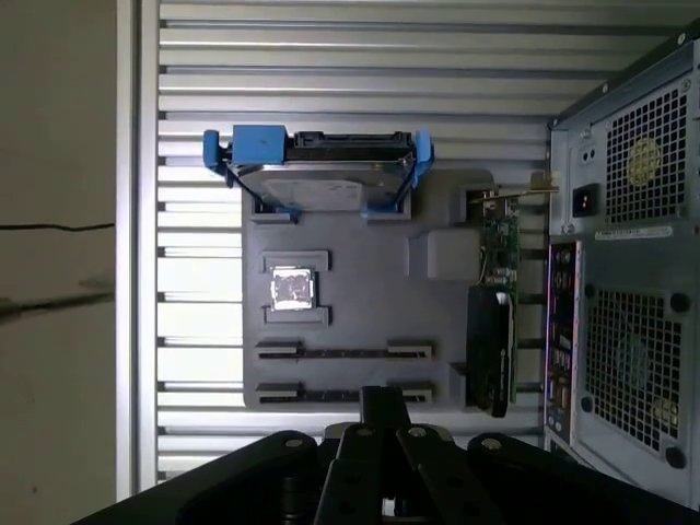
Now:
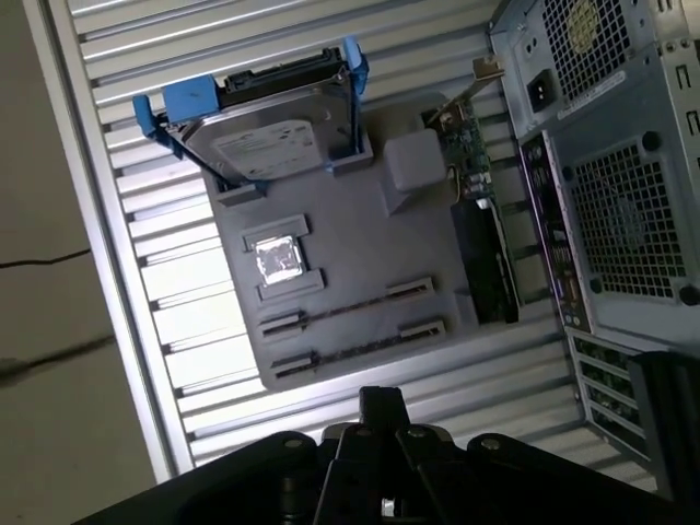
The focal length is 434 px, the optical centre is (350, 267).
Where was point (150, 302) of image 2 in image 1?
[157, 293]
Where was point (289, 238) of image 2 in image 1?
[307, 272]
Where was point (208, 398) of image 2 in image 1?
[188, 399]
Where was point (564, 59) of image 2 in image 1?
[617, 183]
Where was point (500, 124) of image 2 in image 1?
[538, 215]
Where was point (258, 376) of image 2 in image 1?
[242, 391]
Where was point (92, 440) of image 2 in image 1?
[57, 378]
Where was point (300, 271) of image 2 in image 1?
[309, 305]
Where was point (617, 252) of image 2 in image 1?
[616, 384]
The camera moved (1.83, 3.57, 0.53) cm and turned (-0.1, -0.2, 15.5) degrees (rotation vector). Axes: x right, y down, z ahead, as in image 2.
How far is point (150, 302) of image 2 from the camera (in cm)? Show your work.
Match in image 1: (157, 293)
Lens distortion: small
With the camera's turn undone = (157, 293) rotated by (0.1, 0.2, -15.5) degrees = (173, 343)
Parallax in y = 343 - 302 = 41 px
Pixels from centre = 343 - 267 = 76 px
Depth = (focal length * move down - pixels from centre * move ahead) / parallax = (434 * 3.57 - 76 * 0.53) / 41 = (1549.38 - 40.28) / 41 = 1509.1 / 41 = 36.8 cm
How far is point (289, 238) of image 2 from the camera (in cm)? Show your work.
Match in image 1: (307, 272)
Lens distortion: small
With the camera's turn undone = (307, 272) rotated by (0.1, 0.2, -15.5) degrees = (311, 282)
Parallax in y = 282 - 238 = 44 px
Pixels from centre = 282 - 267 = 15 px
Depth = (focal length * move down - pixels from centre * move ahead) / parallax = (434 * 3.57 - 15 * 0.53) / 44 = (1549.38 - 7.95) / 44 = 1541.43 / 44 = 35.0 cm
